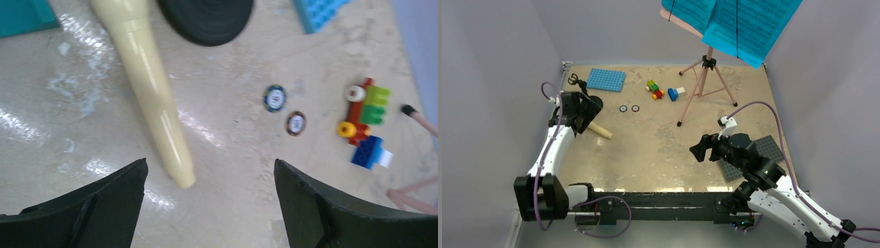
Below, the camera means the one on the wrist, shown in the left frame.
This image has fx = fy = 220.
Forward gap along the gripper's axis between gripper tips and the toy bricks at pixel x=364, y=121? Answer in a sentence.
The remaining forward travel before the fingers are even with the toy bricks at pixel x=364, y=121 is 17.3 cm.
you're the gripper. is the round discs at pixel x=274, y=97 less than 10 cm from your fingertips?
no
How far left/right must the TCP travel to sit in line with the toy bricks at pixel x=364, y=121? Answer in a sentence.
Laterally, the toy bricks at pixel x=364, y=121 lies away from the gripper tips by 25.0 cm right.
